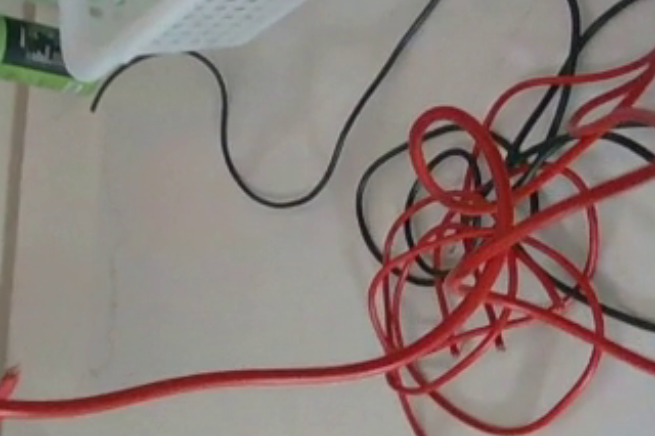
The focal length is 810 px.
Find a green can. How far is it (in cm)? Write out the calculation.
Position in the image: (3, 48)
Edge pixels: (21, 83), (34, 23)
Apparent span = sqrt((34 - 21)^2 + (83 - 23)^2) = 61 px
Actual span ≈ 4.7 cm
Depth = focal length * actual span / apparent span = 810 * 4.7 / 61 = 62.4 cm
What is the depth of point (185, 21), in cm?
41.4
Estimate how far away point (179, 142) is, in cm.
54.9
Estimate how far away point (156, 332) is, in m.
0.55
